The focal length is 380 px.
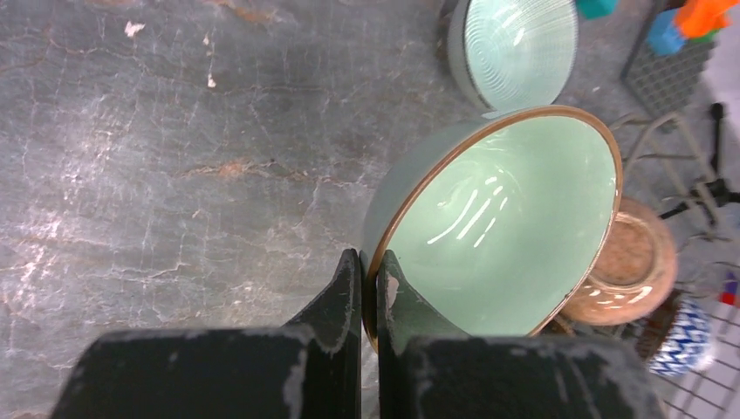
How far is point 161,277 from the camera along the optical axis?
0.814ft

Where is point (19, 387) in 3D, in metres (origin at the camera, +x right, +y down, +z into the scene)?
(-0.214, 0.106, 0.226)

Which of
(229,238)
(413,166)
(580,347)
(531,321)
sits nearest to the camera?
(580,347)

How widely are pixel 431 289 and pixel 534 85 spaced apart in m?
0.211

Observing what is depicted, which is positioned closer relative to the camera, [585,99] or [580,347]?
[580,347]

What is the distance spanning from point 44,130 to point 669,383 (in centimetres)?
88.3

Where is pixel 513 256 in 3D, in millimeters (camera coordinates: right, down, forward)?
(67, 22, 184)

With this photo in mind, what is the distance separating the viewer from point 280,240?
27.9 centimetres

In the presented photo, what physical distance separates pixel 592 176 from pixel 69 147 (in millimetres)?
271

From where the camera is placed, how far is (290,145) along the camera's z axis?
268mm

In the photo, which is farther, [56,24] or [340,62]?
[340,62]

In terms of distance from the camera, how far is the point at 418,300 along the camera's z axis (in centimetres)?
9.3

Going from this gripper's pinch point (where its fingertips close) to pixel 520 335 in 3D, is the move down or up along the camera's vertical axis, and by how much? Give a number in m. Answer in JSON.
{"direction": "down", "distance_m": 0.043}

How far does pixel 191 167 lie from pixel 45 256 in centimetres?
9.5

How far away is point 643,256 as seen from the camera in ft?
1.007

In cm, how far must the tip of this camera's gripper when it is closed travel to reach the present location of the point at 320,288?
16.5

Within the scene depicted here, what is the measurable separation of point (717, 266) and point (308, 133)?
73.4 cm

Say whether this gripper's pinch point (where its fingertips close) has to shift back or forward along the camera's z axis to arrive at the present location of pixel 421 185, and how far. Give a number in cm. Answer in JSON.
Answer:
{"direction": "back", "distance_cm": 3.9}

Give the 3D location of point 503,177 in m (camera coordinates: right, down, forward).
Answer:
(0.057, -0.015, 0.169)

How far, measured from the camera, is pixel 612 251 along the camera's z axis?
312mm

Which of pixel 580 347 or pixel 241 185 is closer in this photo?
pixel 580 347

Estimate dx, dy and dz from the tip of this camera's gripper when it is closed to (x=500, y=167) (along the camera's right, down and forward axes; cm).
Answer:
(5.7, -3.8, 1.6)

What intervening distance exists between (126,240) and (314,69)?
166 mm

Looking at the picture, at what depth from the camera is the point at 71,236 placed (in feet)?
0.726

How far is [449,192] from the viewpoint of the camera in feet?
0.546

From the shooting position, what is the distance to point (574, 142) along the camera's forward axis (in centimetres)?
14.3

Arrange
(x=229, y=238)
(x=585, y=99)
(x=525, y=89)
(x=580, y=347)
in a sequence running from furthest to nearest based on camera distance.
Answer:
(x=585, y=99) → (x=525, y=89) → (x=229, y=238) → (x=580, y=347)
